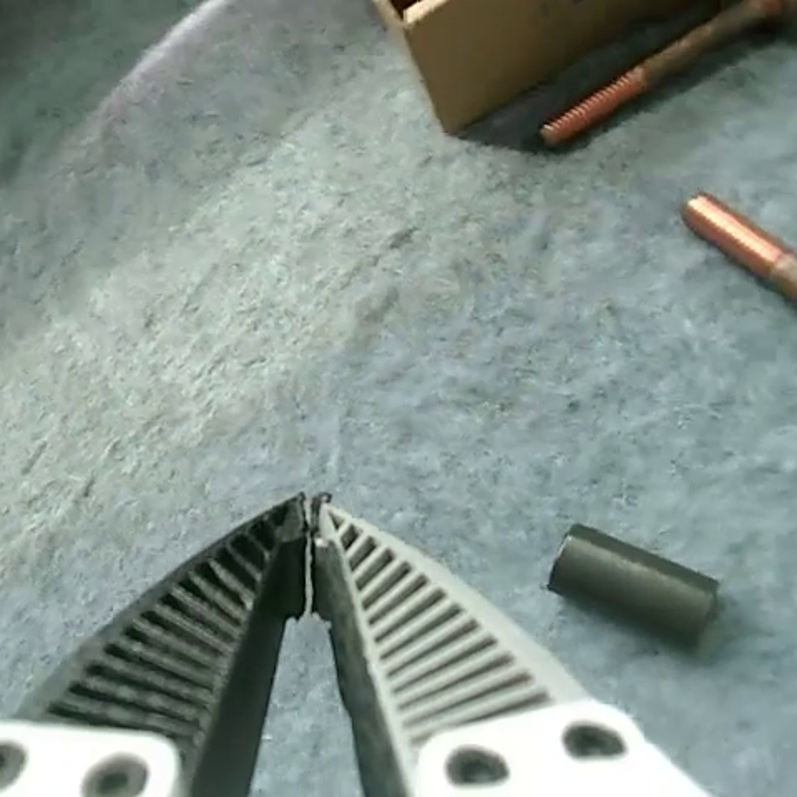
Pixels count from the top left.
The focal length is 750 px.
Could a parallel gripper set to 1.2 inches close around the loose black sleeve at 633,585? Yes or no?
yes
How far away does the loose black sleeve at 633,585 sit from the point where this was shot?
6.7 inches
